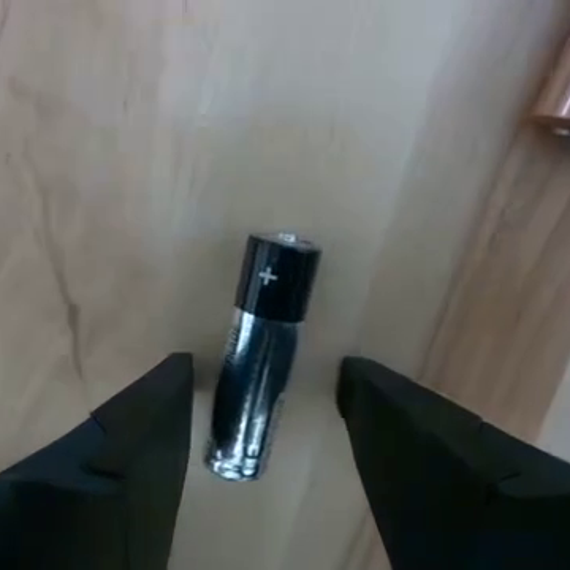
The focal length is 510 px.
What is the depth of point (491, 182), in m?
0.094
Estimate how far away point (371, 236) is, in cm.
9.7
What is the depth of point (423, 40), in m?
0.090
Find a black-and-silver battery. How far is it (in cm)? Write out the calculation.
Location: (260, 355)
Endpoints: (232, 481), (286, 235)
Size in the image = sqrt((286 - 232)^2 + (481 - 235)^2) = 252 px
True size ≈ 5.1 cm
Depth = focal length * true size / size in the image = 510 * 5.1 / 252 = 10.3 cm
